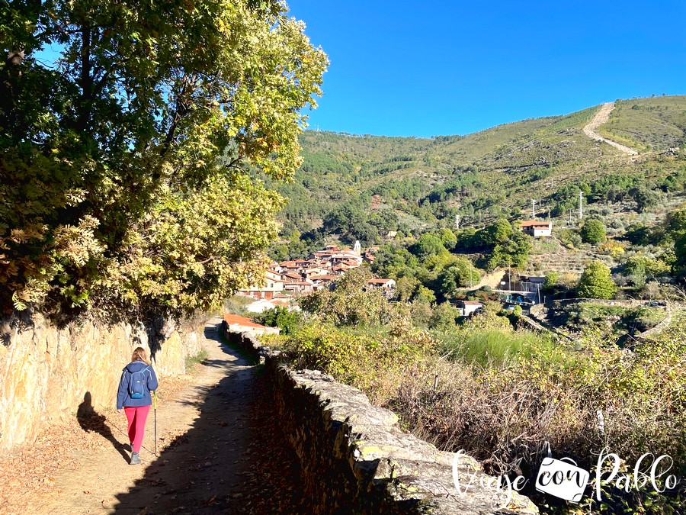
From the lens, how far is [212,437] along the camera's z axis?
7.73m

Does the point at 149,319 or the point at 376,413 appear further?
the point at 149,319

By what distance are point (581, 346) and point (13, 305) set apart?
296 inches

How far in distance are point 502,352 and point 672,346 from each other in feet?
6.58

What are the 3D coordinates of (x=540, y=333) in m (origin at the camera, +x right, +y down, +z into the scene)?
(3.39, 1.30, 6.71)

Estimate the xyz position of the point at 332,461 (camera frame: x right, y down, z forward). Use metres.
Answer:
(-0.09, 1.84, 3.52)

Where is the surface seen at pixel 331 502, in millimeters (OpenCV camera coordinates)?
(-94, 2077, 3311)

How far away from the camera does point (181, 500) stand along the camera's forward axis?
493 cm

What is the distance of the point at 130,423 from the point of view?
20.3ft

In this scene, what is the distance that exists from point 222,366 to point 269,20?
16058mm

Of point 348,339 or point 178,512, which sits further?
point 348,339

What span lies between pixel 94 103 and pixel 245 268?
4.93m

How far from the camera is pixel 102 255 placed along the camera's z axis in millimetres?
6008

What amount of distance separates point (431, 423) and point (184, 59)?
20.3ft

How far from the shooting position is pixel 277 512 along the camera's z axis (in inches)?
179

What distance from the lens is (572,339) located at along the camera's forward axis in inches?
219

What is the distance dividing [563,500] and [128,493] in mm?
5108

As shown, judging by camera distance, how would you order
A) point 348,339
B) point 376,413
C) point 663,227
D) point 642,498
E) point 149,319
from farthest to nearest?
1. point 663,227
2. point 149,319
3. point 348,339
4. point 376,413
5. point 642,498

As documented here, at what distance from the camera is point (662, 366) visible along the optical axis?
3729mm

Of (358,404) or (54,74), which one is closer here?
(358,404)

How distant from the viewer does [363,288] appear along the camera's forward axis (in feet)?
84.3

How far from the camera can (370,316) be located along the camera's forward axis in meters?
21.7

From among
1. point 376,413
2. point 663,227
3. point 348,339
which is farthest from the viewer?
point 663,227
